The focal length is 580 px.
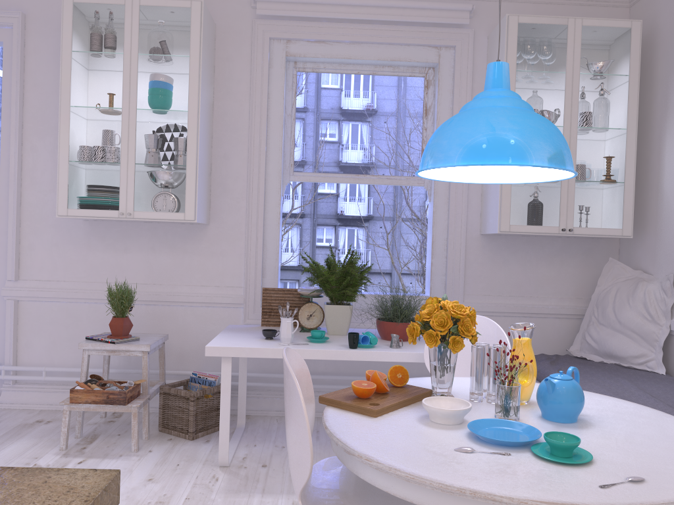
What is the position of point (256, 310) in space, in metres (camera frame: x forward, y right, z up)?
(3.86, -0.53, -0.39)

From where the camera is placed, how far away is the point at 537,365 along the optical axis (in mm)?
3355

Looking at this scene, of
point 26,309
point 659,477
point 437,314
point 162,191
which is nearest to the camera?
point 659,477

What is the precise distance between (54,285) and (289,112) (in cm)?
193

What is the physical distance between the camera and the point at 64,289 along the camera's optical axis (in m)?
3.81

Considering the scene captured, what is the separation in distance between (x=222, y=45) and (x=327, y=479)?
118 inches

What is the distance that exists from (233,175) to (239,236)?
0.40 meters

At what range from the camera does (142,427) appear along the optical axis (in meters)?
3.27

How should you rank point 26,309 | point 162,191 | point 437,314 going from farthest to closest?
1. point 26,309
2. point 162,191
3. point 437,314

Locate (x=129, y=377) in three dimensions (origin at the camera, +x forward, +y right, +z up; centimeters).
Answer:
(385, -136, -82)

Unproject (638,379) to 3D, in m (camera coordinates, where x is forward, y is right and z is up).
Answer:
(3.09, 1.60, -0.67)

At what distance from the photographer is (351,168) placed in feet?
13.1

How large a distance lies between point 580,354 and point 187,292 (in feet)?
8.36

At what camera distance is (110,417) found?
3.66m

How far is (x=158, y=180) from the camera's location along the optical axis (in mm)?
3436

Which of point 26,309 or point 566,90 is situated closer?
point 566,90

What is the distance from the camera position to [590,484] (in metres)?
1.30

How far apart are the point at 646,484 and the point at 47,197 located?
3703mm

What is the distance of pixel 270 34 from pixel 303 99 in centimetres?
46

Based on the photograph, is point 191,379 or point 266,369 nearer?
point 191,379

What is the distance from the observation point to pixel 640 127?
12.2 ft

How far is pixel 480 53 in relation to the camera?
3.87 m

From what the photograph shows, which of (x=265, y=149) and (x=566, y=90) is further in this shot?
(x=265, y=149)
